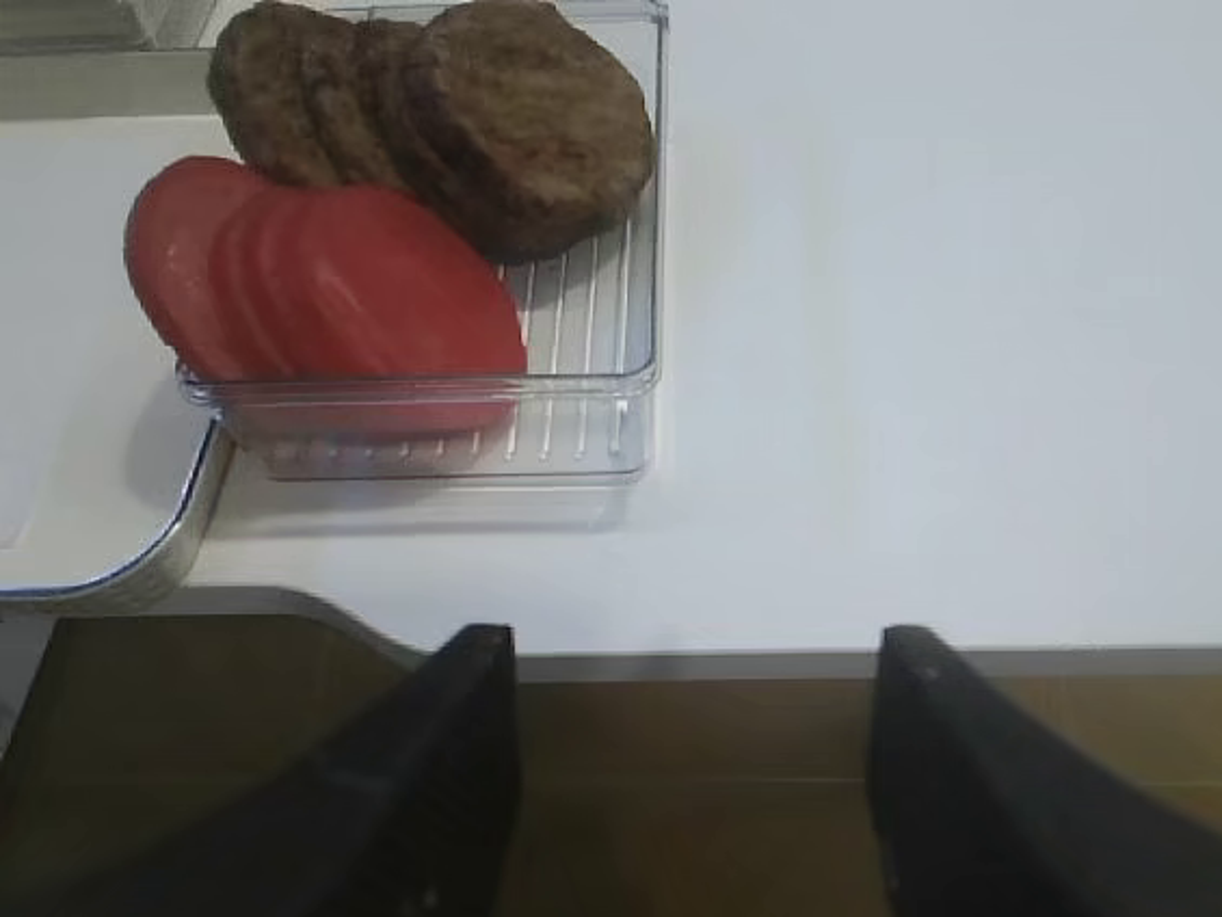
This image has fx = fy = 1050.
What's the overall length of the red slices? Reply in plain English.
From one end to the other, the red slices are roughly 108 mm.

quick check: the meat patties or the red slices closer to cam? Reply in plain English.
Of the two, the meat patties and the red slices, the one nearest the camera is the red slices.

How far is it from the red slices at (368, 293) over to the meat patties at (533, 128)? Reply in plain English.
The distance of the red slices from the meat patties is about 96 mm.

